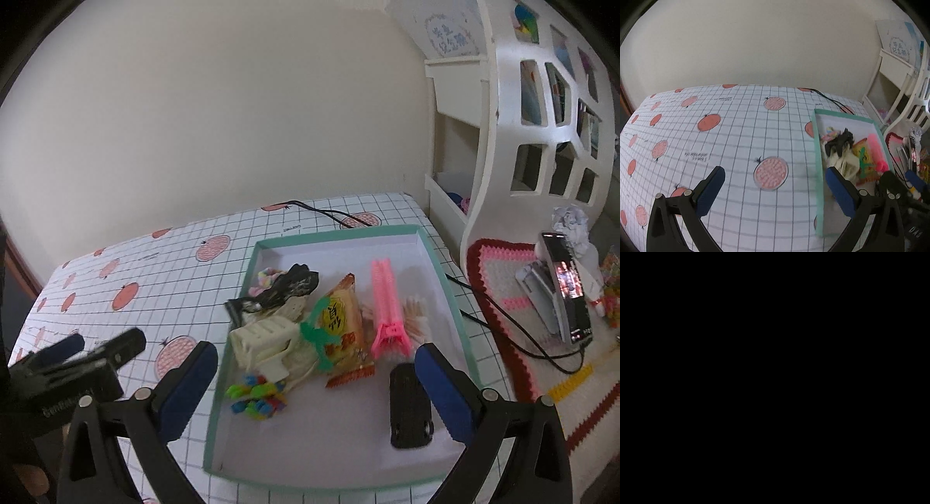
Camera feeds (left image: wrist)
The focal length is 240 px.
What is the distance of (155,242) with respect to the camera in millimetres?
450

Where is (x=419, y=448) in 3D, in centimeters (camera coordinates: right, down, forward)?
(8.7, 14.5, 14.2)

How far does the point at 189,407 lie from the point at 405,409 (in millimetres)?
149

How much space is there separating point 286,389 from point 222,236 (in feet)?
1.02

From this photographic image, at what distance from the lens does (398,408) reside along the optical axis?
0.15 meters

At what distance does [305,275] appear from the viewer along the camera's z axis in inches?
9.59

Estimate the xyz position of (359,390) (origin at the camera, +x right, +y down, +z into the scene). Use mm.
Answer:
(41, 105, 190)

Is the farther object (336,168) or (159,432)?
(336,168)

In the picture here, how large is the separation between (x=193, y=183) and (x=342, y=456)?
1.927 ft

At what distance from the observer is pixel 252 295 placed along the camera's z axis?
264 millimetres

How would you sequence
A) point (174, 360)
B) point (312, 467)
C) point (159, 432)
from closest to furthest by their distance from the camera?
1. point (159, 432)
2. point (312, 467)
3. point (174, 360)

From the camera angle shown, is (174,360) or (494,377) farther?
(174,360)

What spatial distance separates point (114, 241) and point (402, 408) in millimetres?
874

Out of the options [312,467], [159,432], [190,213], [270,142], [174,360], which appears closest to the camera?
[159,432]

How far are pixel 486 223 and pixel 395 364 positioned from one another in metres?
0.21

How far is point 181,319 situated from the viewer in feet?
0.93

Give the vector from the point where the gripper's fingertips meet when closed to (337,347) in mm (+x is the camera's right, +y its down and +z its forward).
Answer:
(19, 26, 63)

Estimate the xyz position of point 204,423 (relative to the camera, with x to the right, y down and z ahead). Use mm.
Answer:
(-107, 149, 182)

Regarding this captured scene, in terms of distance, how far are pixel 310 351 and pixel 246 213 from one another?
1.114 ft

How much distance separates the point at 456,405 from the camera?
0.06 m

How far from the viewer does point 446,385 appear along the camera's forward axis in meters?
0.07

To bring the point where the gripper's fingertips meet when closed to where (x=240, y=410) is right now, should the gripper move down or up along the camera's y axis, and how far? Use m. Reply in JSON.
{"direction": "down", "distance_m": 0.074}

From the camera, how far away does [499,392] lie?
0.511 ft

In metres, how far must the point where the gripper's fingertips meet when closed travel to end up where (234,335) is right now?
0.08

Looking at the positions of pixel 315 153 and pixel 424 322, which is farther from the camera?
pixel 315 153

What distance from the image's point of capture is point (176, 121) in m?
0.38

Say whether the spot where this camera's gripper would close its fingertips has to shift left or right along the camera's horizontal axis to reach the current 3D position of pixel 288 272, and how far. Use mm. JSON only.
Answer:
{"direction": "left", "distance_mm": 26}
